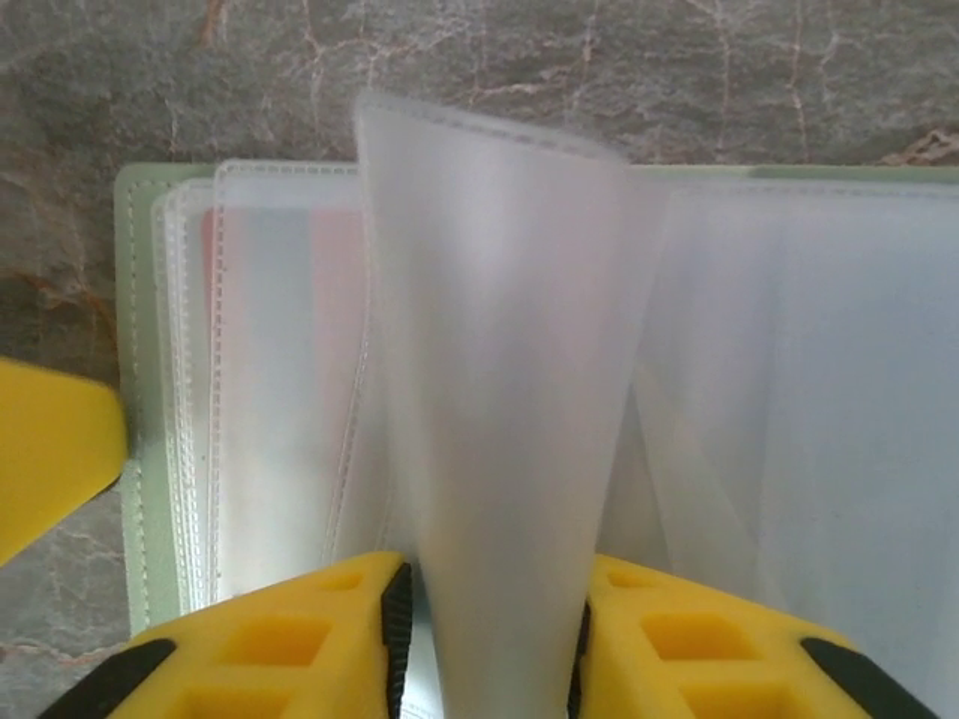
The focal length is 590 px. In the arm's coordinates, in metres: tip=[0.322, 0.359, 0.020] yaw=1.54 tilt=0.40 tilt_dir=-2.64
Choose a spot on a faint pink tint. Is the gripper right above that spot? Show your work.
Faint pink tint: at (336, 277)
Spot straight below the gripper: (487, 574)
Gap right in the image ~ -0.024 m
Gap up in the image ~ 0.047 m
Image right, in the arm's axes = (cos(yaw), sin(yaw)) = (cos(1.54), sin(1.54)) = (0.031, 1.000)
Image up, in the arm's axes = (-sin(yaw), cos(yaw)) = (-1.000, 0.031)
Move = gap right * image right + gap up * image up = -0.024 * (0.031, 1.000) + 0.047 * (-1.000, 0.031) = (-0.048, -0.023) m
Goal = tip + move = (0.322, 0.359) + (-0.048, -0.023) = (0.274, 0.336) m
Length of the move = sqrt((-0.048)**2 + (-0.023)**2) = 0.053 m
Lined up (within 0.02 m)? 0.053 >= 0.02, so no
